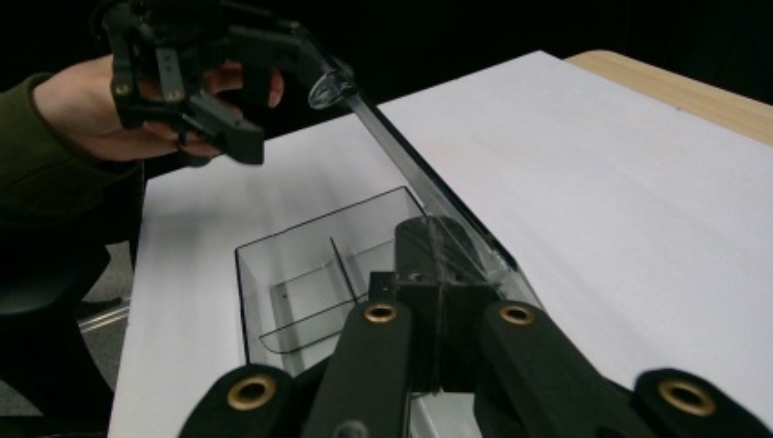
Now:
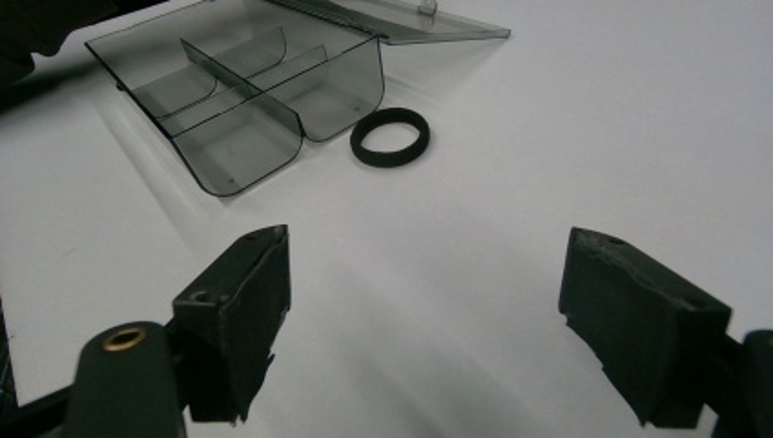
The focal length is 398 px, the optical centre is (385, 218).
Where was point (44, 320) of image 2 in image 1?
out of view
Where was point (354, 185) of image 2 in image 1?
out of view
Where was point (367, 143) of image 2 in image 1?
out of view
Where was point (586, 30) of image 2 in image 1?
out of view
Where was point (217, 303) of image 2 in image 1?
on the gripper
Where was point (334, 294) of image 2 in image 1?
out of view
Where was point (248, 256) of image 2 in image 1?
on the gripper
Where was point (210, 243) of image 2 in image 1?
out of view
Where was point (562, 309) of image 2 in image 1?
on the gripper
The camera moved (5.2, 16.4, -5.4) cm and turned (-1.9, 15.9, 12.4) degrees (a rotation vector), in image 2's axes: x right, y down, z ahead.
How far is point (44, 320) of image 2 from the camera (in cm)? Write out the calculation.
In image 1: out of view, so can't triangulate
Depth by eye ~ 17.3 cm
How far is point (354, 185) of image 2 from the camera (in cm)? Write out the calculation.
In image 1: out of view, so can't triangulate
Depth by eye ~ 20.6 cm
